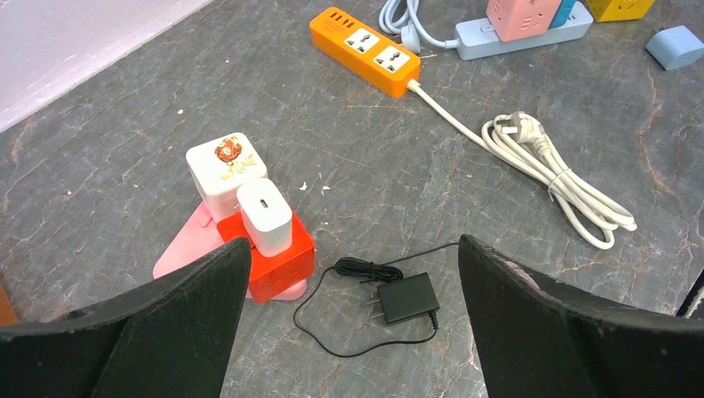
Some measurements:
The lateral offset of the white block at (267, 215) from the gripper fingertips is 0.059 meters left.
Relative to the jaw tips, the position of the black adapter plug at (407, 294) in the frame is lower.
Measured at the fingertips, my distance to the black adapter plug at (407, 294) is 0.189 meters.
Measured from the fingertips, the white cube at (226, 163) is 0.205 meters away.
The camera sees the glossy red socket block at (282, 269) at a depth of 0.279 meters.
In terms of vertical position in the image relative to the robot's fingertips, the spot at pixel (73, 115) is further up.
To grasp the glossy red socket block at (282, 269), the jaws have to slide left.
